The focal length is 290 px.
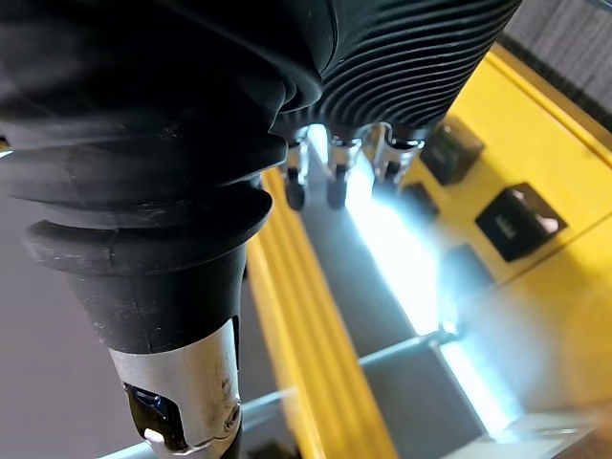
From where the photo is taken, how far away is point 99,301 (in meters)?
0.063

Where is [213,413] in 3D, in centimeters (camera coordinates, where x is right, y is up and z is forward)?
(-2.6, -5.4, 8.9)

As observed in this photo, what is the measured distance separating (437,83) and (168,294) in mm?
107

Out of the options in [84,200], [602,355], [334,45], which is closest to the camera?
[84,200]

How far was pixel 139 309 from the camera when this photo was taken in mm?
66

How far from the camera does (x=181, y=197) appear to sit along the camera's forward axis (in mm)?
56

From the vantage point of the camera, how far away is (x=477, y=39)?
82mm

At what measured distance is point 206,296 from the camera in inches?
2.80

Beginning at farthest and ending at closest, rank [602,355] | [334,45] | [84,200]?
[602,355] > [334,45] > [84,200]

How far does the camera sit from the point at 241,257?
76mm

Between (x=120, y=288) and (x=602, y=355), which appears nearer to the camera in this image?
(x=120, y=288)

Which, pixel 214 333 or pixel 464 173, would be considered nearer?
pixel 214 333

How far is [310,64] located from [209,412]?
0.100m

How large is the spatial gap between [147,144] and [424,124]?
0.113m

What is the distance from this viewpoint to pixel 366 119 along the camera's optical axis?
11.7 cm

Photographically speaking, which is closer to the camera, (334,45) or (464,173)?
(334,45)

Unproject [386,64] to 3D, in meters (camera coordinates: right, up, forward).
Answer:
(0.027, 0.055, 0.090)

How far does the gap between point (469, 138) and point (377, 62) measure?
539mm

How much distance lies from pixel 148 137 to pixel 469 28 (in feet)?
0.286

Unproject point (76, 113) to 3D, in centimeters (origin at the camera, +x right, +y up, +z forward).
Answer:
(-3.5, 2.0, 4.5)

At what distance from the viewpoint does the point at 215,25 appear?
0.047m

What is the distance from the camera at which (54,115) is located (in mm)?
45
